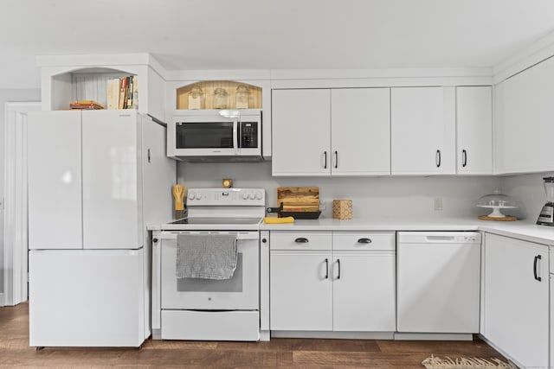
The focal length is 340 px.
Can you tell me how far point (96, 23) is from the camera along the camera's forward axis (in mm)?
2092

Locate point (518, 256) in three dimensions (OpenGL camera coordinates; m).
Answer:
(1.47, -0.44, -2.10)

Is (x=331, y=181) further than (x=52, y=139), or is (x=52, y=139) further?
(x=331, y=181)

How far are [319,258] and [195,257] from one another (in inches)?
36.1

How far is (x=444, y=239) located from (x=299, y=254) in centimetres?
107

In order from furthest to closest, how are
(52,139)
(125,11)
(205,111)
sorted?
(205,111), (52,139), (125,11)

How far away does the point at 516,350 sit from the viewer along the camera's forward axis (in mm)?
2123

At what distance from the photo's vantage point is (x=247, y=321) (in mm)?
2559

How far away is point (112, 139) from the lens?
238cm

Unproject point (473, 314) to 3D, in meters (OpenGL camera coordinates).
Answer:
(1.43, -0.94, -2.51)

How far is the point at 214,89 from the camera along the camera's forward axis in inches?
119

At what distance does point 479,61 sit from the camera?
2758mm

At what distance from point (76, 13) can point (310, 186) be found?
2.20 m

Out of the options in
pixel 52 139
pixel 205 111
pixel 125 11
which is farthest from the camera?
pixel 205 111

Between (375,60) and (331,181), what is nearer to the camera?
(375,60)

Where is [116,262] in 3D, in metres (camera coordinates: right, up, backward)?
(-1.11, -0.54, -2.39)

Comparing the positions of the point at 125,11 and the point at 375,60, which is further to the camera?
the point at 375,60

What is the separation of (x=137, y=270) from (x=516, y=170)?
9.58ft

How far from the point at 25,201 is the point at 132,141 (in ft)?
6.32

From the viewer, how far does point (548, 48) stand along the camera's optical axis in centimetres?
231

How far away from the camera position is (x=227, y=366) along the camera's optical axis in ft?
7.38

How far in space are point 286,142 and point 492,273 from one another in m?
1.81

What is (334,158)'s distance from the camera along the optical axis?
296 centimetres
